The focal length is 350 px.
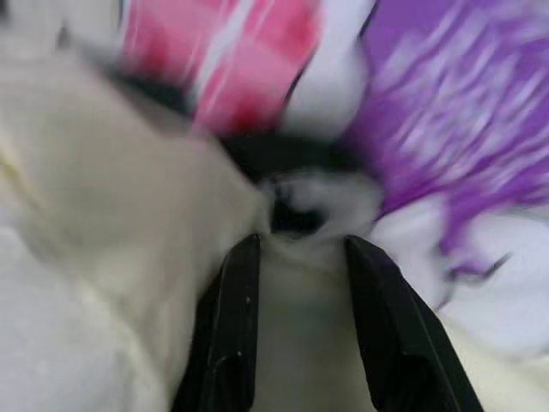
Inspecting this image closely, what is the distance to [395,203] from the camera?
111 mm

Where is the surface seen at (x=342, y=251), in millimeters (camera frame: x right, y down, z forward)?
(21, 16, 112)

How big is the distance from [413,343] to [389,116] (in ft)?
0.219

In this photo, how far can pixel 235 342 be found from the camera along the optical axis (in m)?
0.066

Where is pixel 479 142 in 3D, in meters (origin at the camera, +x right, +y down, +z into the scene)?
(0.060, -0.018, 0.103)

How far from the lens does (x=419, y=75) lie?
10.6 cm

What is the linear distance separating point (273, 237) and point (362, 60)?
62 millimetres

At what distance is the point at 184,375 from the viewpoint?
0.062 meters

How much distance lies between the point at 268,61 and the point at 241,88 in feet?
0.038

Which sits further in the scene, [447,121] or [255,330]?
[447,121]

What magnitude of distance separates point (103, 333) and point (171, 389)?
0.053ft

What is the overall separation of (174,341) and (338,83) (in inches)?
3.36

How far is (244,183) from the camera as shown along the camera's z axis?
10.7 centimetres

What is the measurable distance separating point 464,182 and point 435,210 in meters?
0.012

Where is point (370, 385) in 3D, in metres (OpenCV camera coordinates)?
(0.022, 0.043, 0.081)

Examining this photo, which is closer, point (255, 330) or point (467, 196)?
point (255, 330)

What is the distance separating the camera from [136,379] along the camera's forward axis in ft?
0.201

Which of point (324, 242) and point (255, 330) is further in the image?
point (324, 242)

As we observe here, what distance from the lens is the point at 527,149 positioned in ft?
0.340

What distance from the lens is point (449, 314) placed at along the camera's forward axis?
111 mm

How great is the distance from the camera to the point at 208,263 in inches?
3.35
